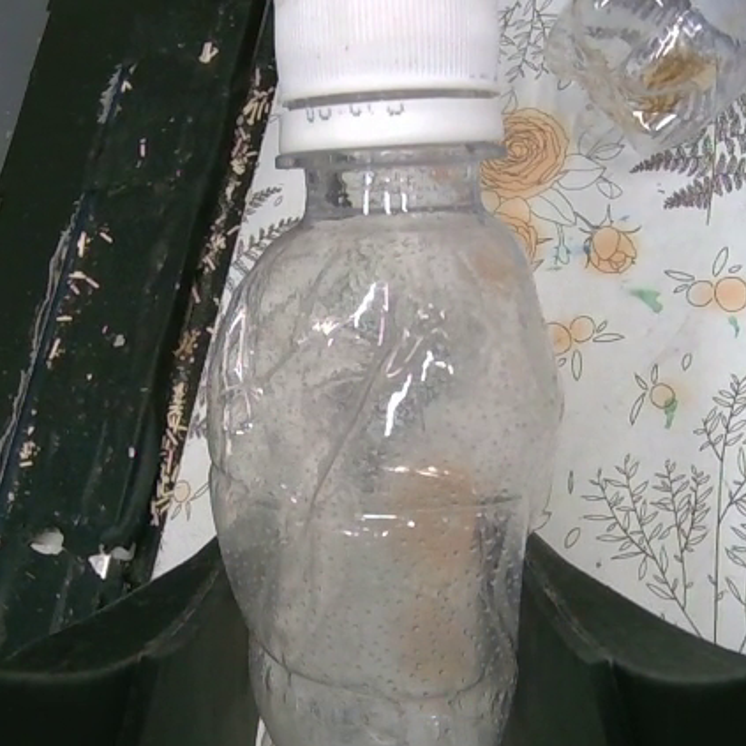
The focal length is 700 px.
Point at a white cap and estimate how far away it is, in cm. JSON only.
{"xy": [425, 53], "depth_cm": 8.1}
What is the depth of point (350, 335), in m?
0.09
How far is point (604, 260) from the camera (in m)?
0.25
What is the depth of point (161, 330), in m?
0.30
